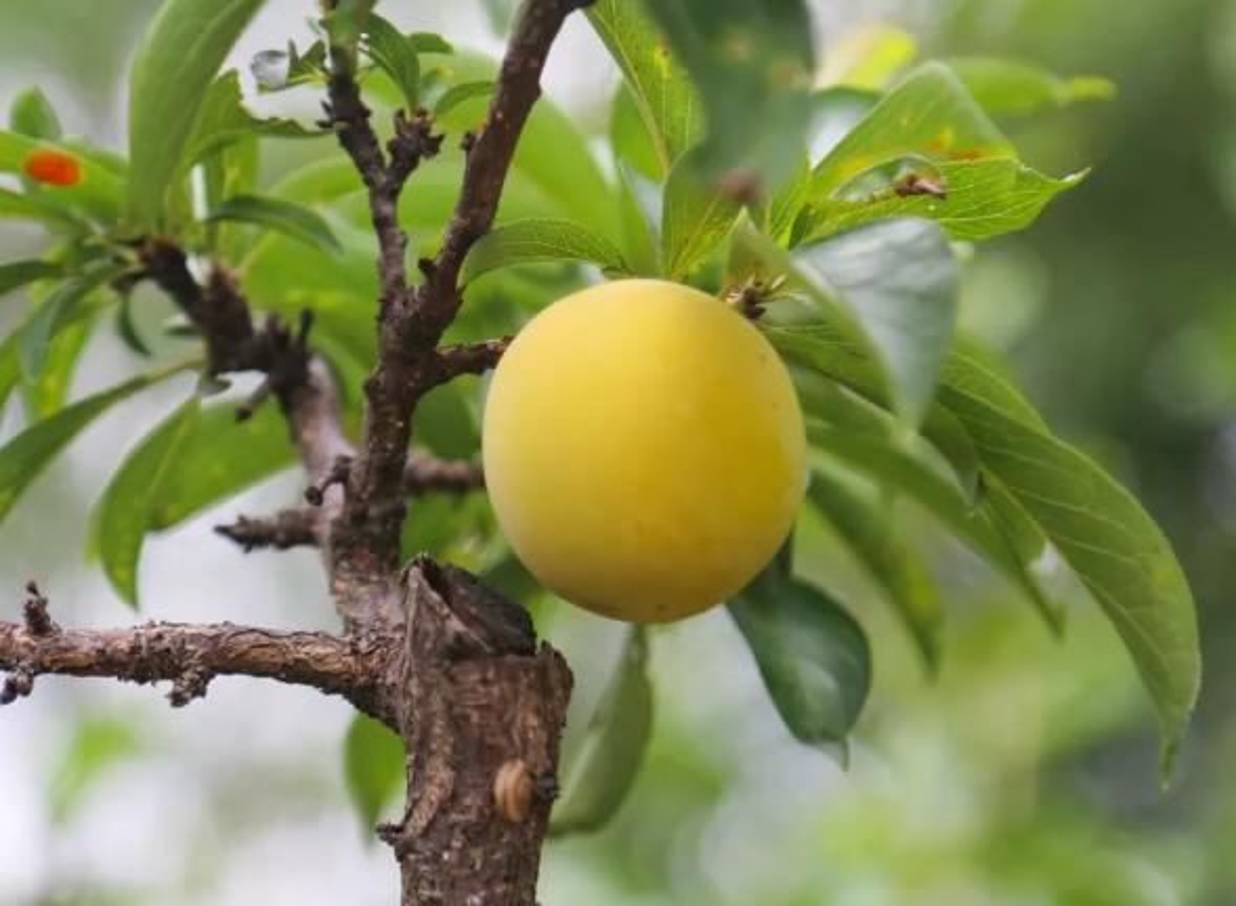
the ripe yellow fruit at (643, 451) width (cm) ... 4.8
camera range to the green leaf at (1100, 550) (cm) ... 38.3
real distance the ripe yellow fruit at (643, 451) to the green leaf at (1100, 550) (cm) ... 8.9
